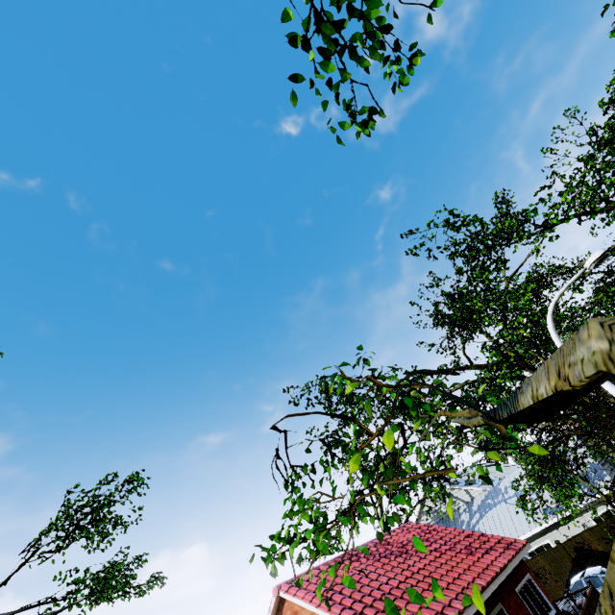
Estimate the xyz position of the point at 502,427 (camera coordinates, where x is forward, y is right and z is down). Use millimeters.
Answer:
(1446, 915, 563)

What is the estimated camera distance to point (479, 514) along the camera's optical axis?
2555 centimetres

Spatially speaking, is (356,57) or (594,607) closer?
(356,57)

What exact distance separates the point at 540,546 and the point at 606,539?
15.5 feet

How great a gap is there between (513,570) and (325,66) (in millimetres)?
20204

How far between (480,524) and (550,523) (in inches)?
226

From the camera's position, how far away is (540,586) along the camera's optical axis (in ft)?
46.3

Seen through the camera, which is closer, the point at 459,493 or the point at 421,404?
the point at 421,404

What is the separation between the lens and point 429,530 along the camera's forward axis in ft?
56.6

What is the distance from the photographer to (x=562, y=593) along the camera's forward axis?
18.6 metres

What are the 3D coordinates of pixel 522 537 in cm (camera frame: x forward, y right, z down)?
(2158, 1507, 1615)

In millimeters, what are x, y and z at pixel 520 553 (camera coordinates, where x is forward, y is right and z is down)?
(14148, 9793, 11297)

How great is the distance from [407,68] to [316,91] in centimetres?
184

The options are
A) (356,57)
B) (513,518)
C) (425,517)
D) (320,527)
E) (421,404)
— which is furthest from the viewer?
(425,517)

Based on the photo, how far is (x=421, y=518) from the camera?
1185 inches

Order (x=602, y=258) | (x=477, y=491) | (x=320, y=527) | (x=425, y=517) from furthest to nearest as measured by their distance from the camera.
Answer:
(x=425, y=517) > (x=477, y=491) > (x=602, y=258) > (x=320, y=527)

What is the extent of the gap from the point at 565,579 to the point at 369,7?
29.2m

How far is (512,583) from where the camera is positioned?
13.3 m

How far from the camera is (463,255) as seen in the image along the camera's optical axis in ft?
39.7

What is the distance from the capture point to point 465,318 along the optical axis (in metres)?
14.1

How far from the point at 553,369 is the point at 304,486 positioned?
16.8ft

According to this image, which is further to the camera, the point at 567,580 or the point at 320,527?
the point at 567,580

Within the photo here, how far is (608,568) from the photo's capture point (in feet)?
2.50
